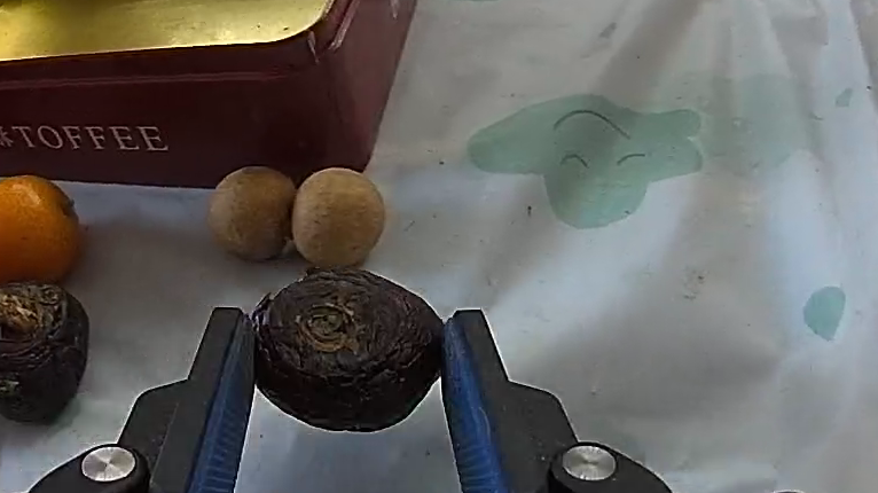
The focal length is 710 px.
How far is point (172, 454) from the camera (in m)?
0.081
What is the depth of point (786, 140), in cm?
17.4
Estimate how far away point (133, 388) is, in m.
0.164
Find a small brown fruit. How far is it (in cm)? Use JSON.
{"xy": [336, 205], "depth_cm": 17.2}
